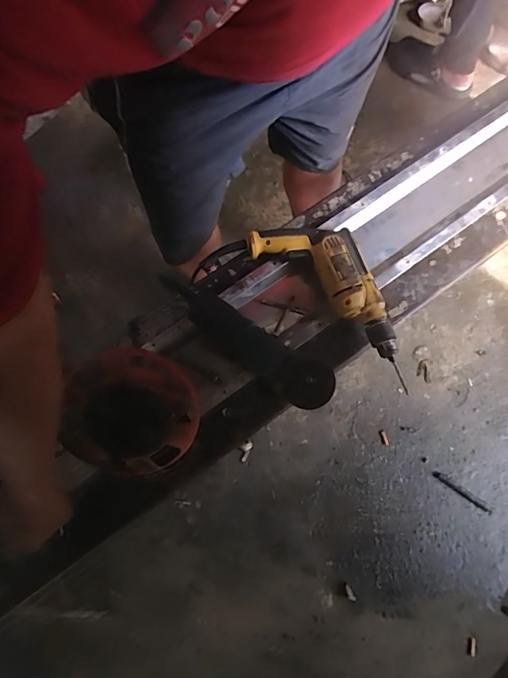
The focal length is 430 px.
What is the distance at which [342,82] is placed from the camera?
0.651 metres

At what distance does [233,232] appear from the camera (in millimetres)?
1327

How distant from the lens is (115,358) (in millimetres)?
639

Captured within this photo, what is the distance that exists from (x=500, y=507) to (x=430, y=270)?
2.378 feet

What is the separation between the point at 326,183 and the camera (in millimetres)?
950

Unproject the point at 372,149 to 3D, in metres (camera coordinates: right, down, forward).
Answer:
(0.382, -0.613, 1.400)

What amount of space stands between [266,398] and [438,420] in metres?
0.678

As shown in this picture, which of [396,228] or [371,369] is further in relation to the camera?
[371,369]

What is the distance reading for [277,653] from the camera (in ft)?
3.286

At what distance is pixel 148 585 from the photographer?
40.65 inches

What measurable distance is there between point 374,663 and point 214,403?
0.805 m

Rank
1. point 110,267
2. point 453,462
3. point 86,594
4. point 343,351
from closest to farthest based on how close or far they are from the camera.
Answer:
point 343,351 < point 86,594 < point 453,462 < point 110,267

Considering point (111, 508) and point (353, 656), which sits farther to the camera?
point (353, 656)

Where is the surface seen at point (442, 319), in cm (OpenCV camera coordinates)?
(54.0, -5.7, 124.3)

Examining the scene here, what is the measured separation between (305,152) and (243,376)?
43.9 centimetres

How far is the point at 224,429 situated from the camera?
0.690 m

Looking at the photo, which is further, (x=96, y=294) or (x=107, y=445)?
(x=96, y=294)

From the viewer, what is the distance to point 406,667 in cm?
100.6

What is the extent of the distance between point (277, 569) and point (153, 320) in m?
0.721

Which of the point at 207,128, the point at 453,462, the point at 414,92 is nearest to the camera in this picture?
the point at 207,128

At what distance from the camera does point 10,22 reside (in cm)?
21.3

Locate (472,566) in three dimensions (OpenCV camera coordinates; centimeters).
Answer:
(53.9, 56.4, 106.4)

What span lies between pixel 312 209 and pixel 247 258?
0.504 ft
